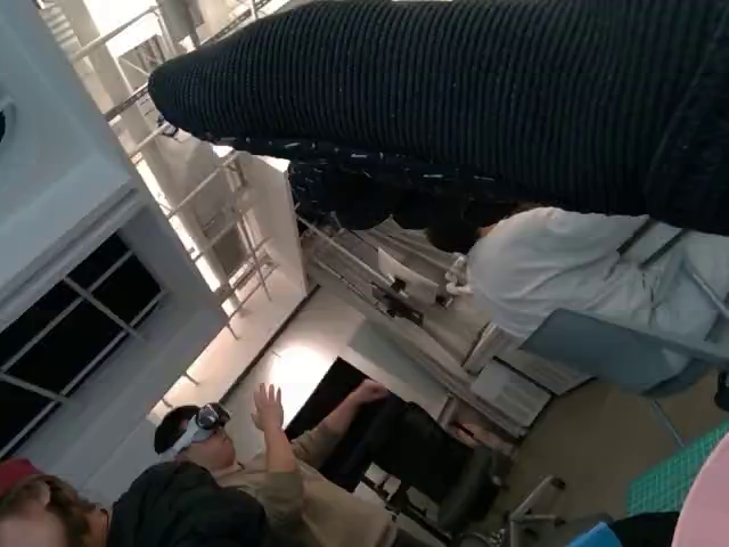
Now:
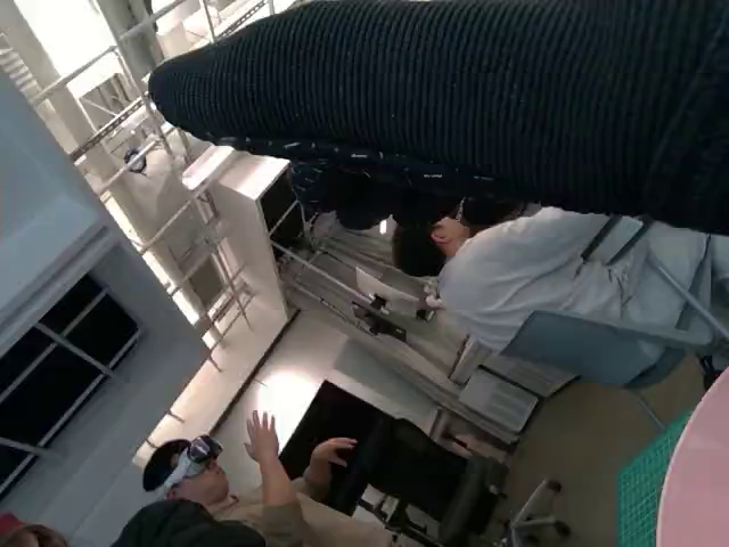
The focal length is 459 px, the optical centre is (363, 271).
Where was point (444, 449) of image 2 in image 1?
[450, 436]
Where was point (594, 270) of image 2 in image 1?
[628, 271]
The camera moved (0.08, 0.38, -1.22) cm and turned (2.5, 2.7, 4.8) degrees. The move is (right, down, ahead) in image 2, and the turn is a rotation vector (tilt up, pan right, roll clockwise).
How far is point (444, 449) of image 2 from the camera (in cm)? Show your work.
In image 1: (450, 436)
Lens distortion: small
With the camera's turn undone = (450, 436) rotated by (-2.5, -2.7, -4.8) degrees = (443, 450)
Shift in x = 443 − 444 = -1 px, too small to triangulate
Depth by eye ≈ 269.8 cm
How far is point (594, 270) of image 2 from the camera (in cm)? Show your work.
In image 1: (628, 271)
Lens distortion: small
With the camera's turn undone = (628, 271) rotated by (-2.5, -2.7, -4.8) degrees = (600, 270)
Shift in x = 600 − 594 = 6 px, too small to triangulate
Depth by eye ≈ 119.7 cm
